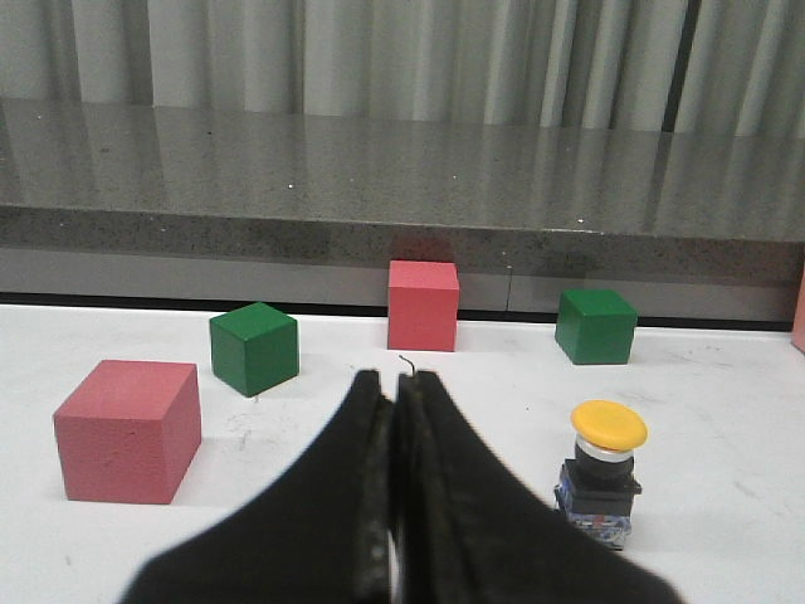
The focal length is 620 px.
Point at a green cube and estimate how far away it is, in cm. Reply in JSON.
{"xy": [253, 339], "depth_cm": 44.6}
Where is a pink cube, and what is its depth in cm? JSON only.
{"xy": [130, 424], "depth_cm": 33.5}
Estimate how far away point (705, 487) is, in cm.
39.3
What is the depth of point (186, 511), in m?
0.35
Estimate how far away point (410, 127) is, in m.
1.07
